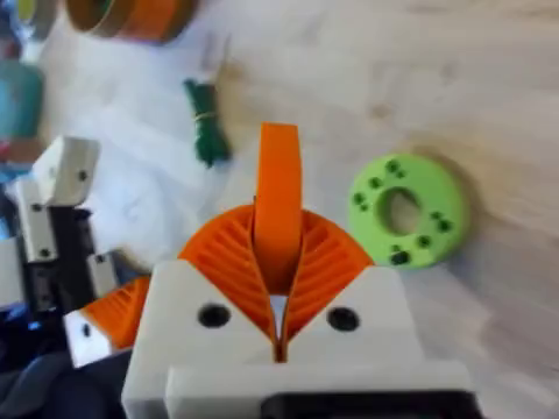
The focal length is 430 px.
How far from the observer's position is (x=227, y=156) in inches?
18.39

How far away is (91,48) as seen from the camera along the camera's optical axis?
26.44 inches

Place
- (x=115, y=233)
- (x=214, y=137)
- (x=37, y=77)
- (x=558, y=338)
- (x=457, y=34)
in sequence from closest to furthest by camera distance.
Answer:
(x=558, y=338)
(x=457, y=34)
(x=214, y=137)
(x=115, y=233)
(x=37, y=77)

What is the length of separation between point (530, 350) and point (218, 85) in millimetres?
382

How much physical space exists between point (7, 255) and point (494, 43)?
0.405m

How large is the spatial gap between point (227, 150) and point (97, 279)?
190mm

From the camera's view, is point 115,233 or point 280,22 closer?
point 280,22

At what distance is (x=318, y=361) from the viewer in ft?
0.371

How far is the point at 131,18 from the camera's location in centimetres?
45.8

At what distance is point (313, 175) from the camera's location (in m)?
0.395

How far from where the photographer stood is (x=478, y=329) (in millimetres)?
305

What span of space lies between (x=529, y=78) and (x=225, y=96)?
0.966ft

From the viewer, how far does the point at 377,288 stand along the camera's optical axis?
0.139 meters

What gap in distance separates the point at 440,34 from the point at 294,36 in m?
0.142

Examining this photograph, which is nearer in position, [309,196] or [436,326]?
[436,326]

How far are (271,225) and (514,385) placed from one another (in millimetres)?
231

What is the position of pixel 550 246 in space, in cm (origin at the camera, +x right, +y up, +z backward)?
(17.3, -2.3, -27.8)

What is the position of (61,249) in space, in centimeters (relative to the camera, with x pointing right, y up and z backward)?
(-18.3, -3.4, -35.2)

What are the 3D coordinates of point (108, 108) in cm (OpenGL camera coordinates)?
(-25.9, 15.3, -63.6)

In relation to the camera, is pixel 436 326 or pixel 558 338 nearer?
pixel 558 338

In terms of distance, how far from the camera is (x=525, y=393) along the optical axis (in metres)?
0.287

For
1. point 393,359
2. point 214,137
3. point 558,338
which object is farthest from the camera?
point 214,137

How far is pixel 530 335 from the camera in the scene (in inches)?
11.20
